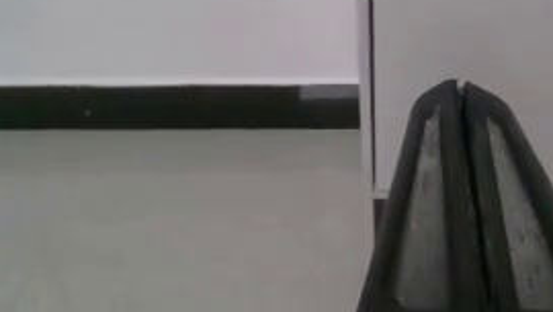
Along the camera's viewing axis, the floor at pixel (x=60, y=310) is 837 millimeters out.
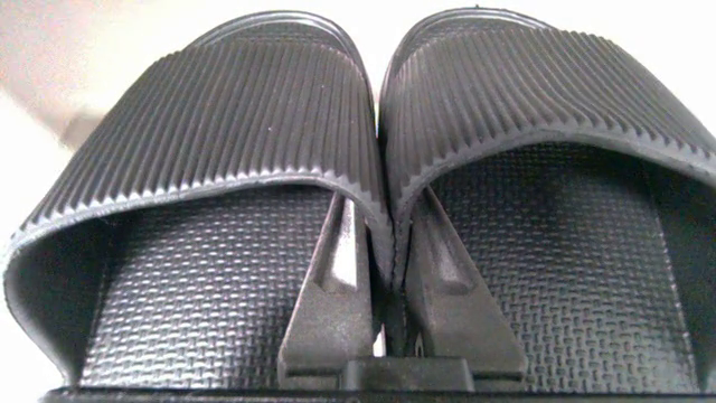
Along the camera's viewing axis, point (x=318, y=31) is 153 millimeters out.
